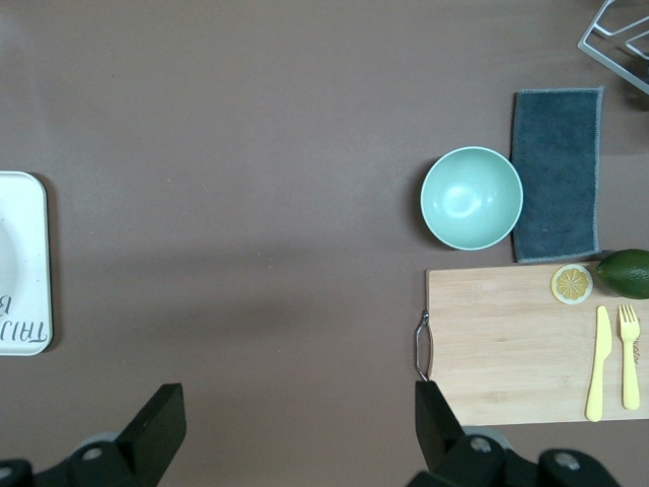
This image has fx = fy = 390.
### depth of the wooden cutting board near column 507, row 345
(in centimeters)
56.5

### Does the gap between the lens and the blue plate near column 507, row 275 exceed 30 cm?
Not visible.

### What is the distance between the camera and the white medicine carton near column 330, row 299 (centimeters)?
No white medicine carton visible.

